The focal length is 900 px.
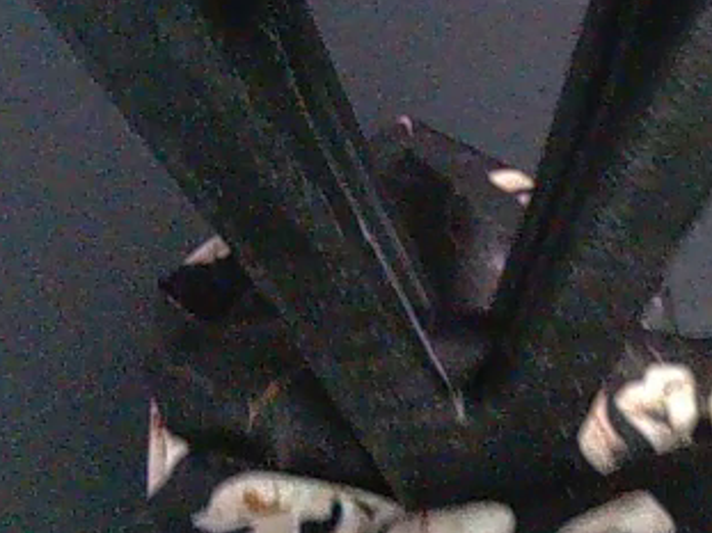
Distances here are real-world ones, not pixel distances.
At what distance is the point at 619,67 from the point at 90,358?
0.098 metres

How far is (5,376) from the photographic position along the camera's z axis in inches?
5.59

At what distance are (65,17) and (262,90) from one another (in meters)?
0.014

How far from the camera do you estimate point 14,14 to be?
0.185m

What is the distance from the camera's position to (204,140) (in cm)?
7.1

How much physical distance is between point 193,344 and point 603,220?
0.056m

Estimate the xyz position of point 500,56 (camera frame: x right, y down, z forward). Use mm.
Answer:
(28, -40, 170)

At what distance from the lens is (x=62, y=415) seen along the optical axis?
138mm

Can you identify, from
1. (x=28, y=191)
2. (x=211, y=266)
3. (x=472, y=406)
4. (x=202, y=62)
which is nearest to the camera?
(x=202, y=62)

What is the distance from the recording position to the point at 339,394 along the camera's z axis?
90 millimetres

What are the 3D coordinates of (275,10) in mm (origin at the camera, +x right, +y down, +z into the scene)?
(-6, -21, 77)

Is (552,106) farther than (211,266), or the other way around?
(552,106)

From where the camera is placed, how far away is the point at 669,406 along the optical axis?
0.099 metres

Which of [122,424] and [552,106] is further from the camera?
[552,106]

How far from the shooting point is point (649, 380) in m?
0.101

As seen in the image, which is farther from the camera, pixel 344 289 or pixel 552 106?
pixel 552 106

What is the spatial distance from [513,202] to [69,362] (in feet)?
0.233

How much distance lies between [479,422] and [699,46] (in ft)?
0.147

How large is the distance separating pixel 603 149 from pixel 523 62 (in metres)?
0.101

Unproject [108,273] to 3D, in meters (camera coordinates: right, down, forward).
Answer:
(-0.039, 0.001, 0.150)

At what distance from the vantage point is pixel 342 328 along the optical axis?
84mm

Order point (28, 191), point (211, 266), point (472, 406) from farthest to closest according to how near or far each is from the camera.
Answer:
1. point (28, 191)
2. point (211, 266)
3. point (472, 406)

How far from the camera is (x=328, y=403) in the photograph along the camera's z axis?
0.339 ft
